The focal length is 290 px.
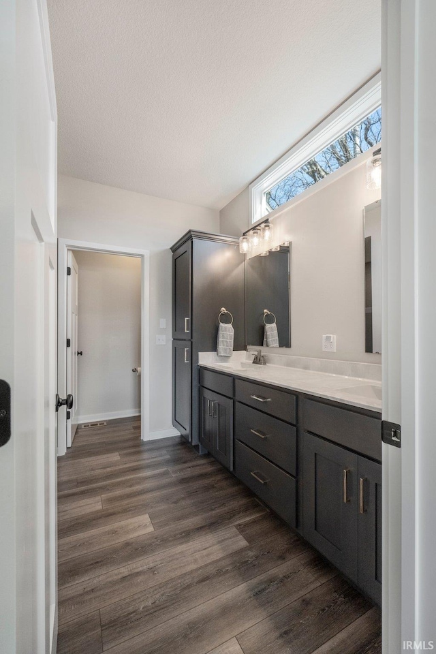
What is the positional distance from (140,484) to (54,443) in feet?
4.51

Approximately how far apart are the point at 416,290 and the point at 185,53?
1.86 m

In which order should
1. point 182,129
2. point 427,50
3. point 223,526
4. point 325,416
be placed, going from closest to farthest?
point 427,50 → point 325,416 → point 223,526 → point 182,129

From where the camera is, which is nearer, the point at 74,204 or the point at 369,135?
the point at 369,135

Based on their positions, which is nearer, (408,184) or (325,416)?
(408,184)

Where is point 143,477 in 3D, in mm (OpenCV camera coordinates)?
(-607, 1228, 2350)

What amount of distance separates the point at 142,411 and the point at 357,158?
9.71 feet

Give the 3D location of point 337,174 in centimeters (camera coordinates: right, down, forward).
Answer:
(82, -105, 198)

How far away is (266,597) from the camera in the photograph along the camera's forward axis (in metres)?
1.28

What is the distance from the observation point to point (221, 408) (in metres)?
2.37

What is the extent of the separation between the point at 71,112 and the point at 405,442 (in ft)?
8.85

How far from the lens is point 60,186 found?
2.85m

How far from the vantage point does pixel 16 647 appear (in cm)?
38

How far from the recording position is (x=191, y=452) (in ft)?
9.43

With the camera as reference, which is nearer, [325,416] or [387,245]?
[387,245]

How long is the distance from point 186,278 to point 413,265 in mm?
2428

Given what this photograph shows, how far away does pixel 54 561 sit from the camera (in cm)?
108

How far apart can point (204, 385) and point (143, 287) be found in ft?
4.35

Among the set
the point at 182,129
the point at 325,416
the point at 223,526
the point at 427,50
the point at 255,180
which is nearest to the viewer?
the point at 427,50

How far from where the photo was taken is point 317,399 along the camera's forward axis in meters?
1.45

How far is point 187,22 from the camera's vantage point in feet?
4.78

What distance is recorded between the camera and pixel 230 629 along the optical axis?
1.15 metres

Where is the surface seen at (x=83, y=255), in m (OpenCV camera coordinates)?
(-1.80, -0.95, 3.86)
